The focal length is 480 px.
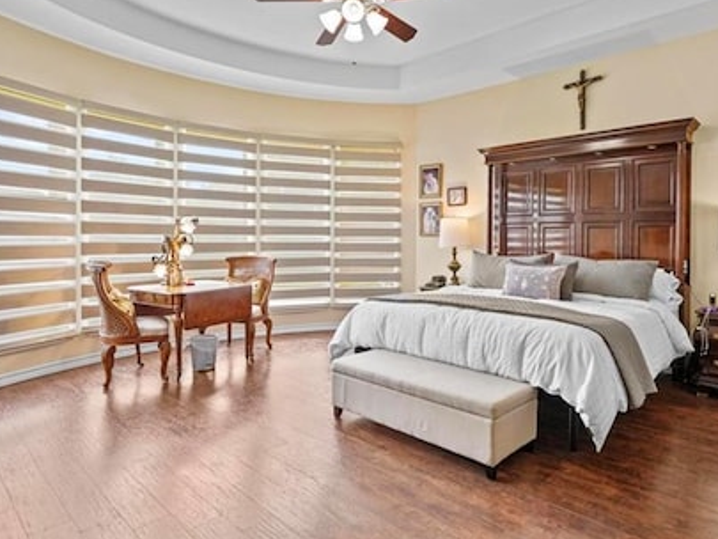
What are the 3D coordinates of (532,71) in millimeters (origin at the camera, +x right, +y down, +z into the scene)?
(1851, -2097, 4742)

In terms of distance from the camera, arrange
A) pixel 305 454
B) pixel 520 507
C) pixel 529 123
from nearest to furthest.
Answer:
pixel 520 507 → pixel 305 454 → pixel 529 123

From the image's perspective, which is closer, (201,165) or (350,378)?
(350,378)

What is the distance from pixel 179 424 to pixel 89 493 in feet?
2.74

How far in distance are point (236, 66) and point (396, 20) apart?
2.34 metres

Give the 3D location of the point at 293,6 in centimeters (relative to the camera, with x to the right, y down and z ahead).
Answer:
(-55, -230, 410)

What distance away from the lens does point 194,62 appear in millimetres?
4842

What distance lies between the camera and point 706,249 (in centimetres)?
376

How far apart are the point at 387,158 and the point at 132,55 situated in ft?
9.90

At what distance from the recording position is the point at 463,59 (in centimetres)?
488

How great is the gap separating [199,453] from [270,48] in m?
4.04

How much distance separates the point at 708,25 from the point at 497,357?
11.0 feet

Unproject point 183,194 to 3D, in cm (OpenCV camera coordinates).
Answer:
(-188, -85, 547)

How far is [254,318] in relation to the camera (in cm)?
485

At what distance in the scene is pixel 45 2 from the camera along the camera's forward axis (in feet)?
12.1

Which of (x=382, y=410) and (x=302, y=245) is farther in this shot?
(x=302, y=245)

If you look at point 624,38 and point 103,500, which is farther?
point 624,38

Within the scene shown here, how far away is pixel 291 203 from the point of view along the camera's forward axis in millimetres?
6106

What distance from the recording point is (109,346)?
408cm

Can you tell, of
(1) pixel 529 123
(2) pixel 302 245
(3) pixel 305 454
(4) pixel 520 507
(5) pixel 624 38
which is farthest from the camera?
(2) pixel 302 245

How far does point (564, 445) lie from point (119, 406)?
3.03 meters

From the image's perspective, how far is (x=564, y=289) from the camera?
12.2 ft

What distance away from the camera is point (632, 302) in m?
3.52
